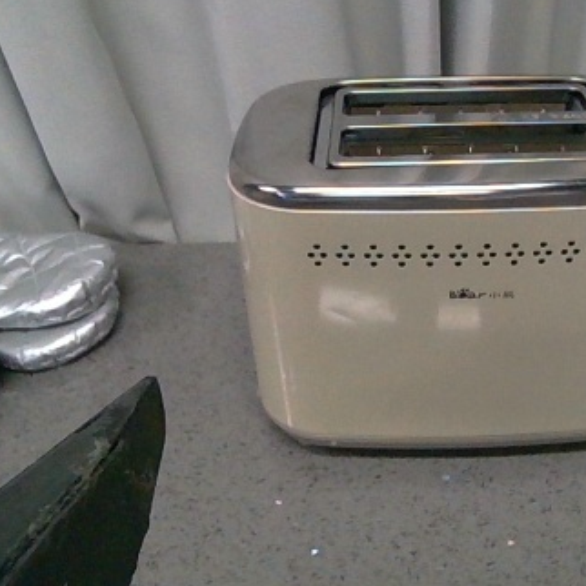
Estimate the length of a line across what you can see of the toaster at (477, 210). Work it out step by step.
Physical span: about 22.2 cm
Edges: (477, 77), (477, 446)
Span in the image = 446 - 77 = 369 px
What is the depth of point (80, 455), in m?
0.080
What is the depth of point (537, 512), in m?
0.395
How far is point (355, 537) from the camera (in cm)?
38.1
